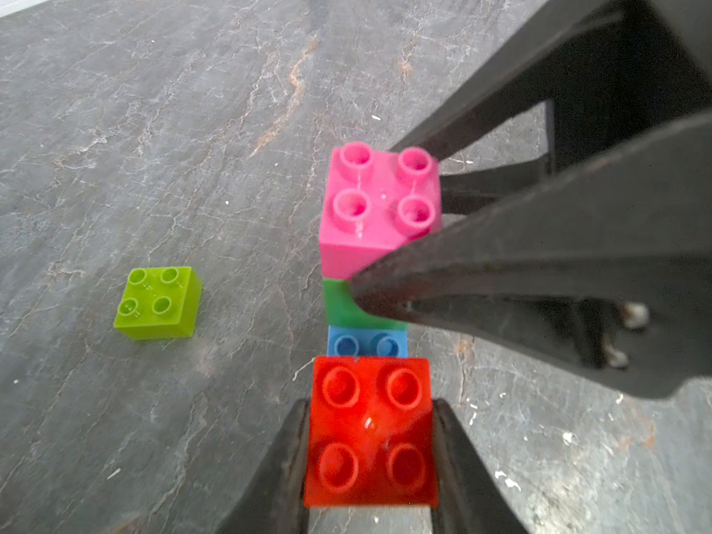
1. Are you pointing at the pink brick located at column 381, row 195 closely enough that the miss is under 2.7 cm? Answer yes or no.
No
2. tcp to the green brick located at column 156, row 312 along the approach axis, how far
Tell me briefly.
Roughly 7 cm.
3. Where's the green brick located at column 156, row 312 relative to the claw, left or right? Answer in a sentence.
Pretty sure it's left.
